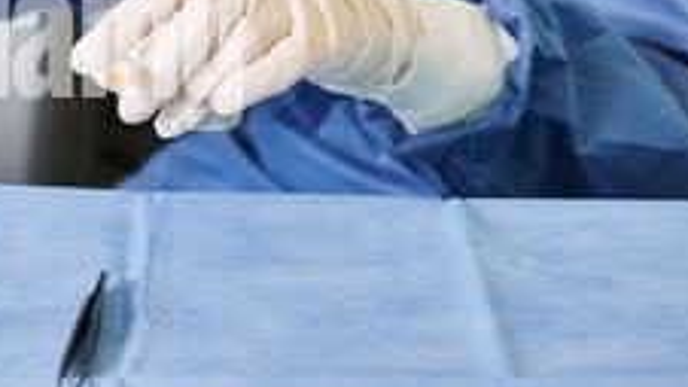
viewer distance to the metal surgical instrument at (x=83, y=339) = 106.2 cm.
